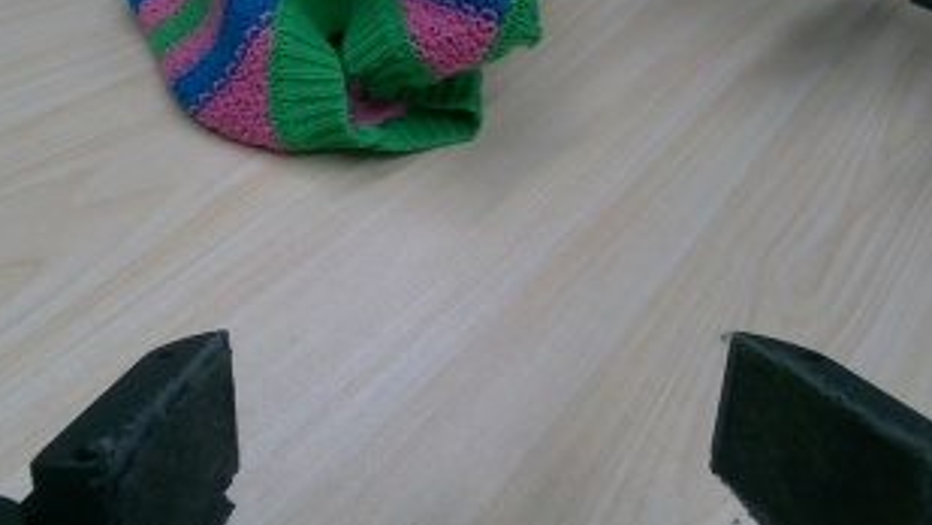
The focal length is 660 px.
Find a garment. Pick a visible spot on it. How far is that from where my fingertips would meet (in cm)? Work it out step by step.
Where the fingertips would meet: at (478, 366), depth ~ 11.2 cm
Garment: at (339, 49), depth ~ 20.5 cm
Ahead = object depth - fingertip depth = 20.5 - 11.2 = 9.3 cm
Right of the fingertips ~ -3.5 cm
Down from the fingertips ~ -9.4 cm
Distance = sqrt(ahead**2 + right**2 + down**2) = sqrt(9.3**2 + (-3.5)**2 + (-9.4)**2) = 13.7 cm
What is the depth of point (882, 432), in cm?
6.5
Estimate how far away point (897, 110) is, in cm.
27.9
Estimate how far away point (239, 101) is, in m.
0.201
